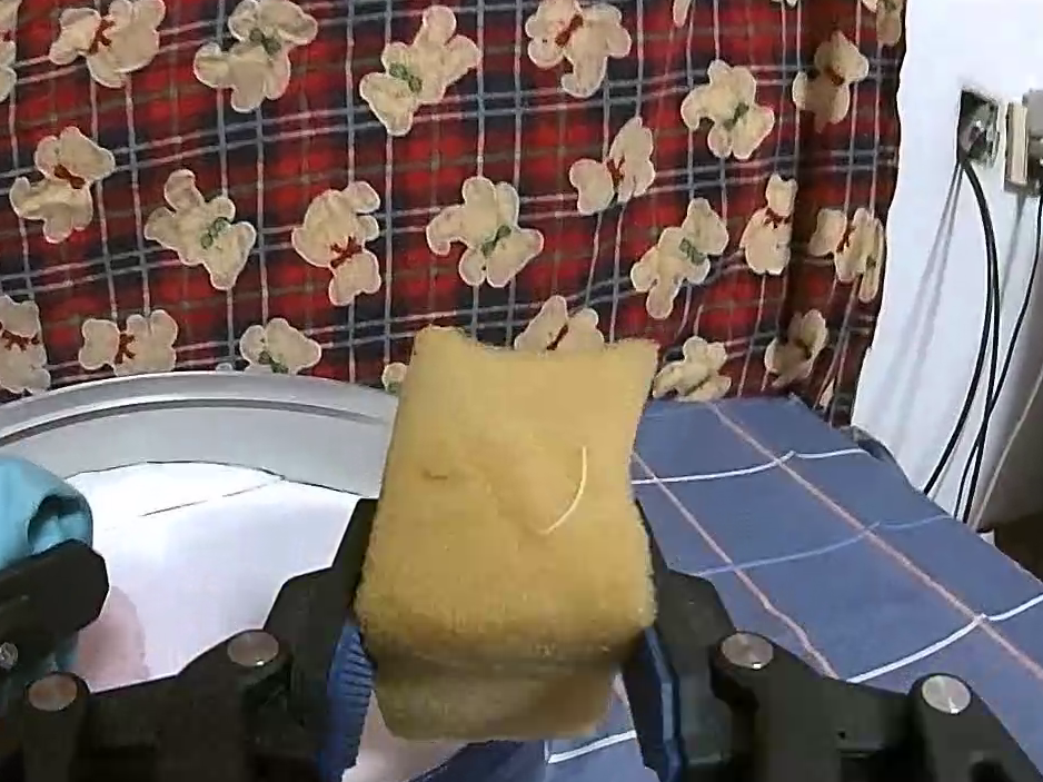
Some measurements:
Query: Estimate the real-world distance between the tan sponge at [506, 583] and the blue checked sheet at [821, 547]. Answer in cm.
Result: It comes to 30.5 cm.
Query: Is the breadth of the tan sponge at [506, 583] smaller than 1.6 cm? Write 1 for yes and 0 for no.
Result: 0
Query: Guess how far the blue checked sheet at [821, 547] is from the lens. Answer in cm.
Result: 32.2 cm from the camera.
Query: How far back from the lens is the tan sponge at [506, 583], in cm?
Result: About 8.3 cm.
